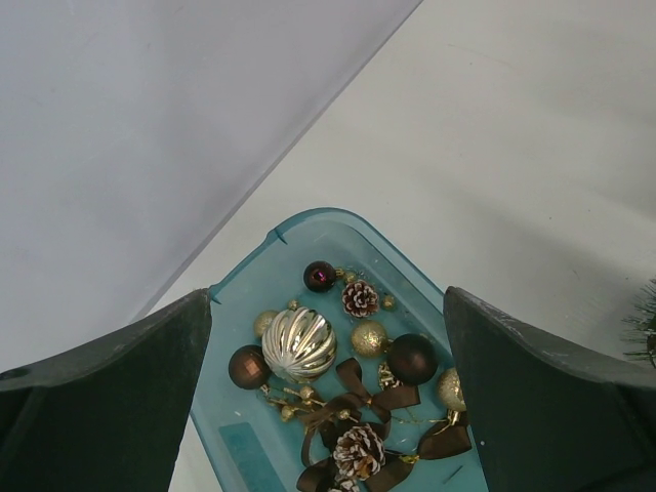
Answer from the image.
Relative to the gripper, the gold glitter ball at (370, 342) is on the right.
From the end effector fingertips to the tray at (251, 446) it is 30.8 centimetres.
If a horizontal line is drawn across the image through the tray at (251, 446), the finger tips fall above it.
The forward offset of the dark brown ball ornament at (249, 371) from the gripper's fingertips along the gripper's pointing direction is 8.8 centimetres.
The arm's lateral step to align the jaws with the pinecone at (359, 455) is 2.6 centimetres right.
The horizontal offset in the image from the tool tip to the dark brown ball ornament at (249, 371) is 8.4 centimetres left.
